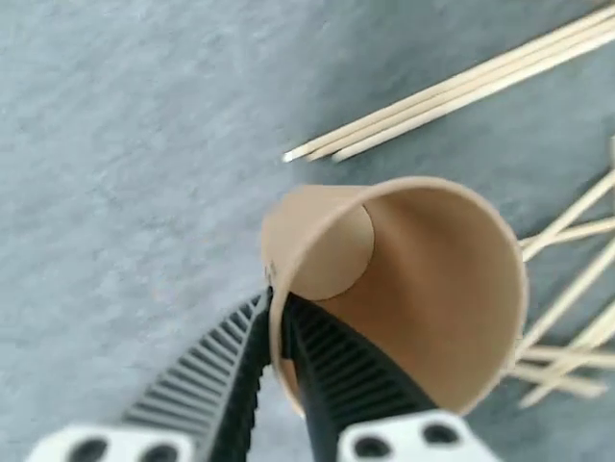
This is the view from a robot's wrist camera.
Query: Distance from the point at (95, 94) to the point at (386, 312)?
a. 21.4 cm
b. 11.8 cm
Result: a
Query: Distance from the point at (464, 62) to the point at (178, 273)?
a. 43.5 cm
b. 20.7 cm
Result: b
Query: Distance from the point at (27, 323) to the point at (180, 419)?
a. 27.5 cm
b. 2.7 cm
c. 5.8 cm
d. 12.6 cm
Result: a
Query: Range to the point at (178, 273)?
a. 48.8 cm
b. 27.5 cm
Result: b
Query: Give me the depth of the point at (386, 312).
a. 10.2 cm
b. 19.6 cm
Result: b
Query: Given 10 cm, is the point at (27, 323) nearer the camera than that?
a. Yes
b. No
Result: b
